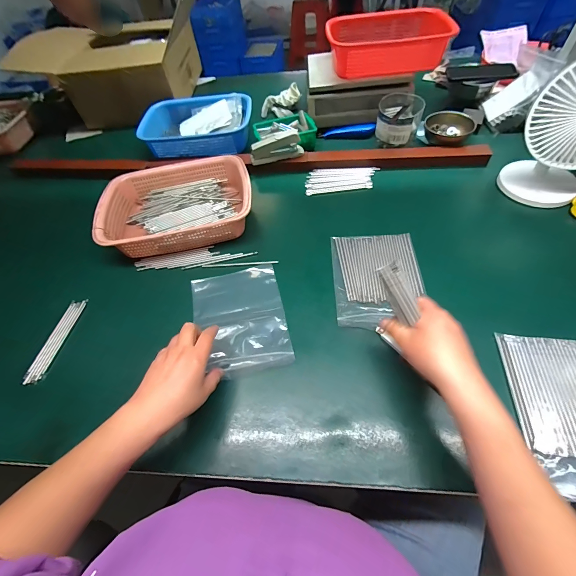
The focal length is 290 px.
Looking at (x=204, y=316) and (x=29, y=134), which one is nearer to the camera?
(x=204, y=316)

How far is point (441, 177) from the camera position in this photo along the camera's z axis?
0.718 meters

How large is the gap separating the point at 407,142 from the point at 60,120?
3.469ft

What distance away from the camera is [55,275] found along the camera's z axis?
3.417 ft

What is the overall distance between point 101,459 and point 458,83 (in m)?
1.067

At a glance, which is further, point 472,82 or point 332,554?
point 472,82

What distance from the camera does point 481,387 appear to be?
27.9cm

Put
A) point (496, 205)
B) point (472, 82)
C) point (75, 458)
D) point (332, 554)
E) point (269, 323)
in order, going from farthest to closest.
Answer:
1. point (472, 82)
2. point (496, 205)
3. point (269, 323)
4. point (75, 458)
5. point (332, 554)

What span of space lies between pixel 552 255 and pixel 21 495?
34.99 inches

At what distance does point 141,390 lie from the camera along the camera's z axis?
32.0 centimetres

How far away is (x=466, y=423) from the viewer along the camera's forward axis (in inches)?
10.68

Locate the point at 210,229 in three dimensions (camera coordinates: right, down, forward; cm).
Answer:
(-14.4, -11.0, 55.1)

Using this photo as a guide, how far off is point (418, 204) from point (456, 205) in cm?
8.9

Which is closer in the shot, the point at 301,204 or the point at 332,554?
the point at 332,554

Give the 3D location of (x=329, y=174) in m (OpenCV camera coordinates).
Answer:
(0.098, -0.264, 0.689)

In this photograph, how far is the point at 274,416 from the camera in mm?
395

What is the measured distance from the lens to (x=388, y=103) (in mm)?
711

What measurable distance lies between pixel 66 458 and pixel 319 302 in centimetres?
36.0

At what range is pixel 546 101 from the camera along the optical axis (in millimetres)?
477

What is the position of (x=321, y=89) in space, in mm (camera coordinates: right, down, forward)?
(82, -493, 733)

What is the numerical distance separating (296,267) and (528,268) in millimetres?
510

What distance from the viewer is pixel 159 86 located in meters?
0.937

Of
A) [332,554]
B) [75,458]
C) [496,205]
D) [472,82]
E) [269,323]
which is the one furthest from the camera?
[472,82]
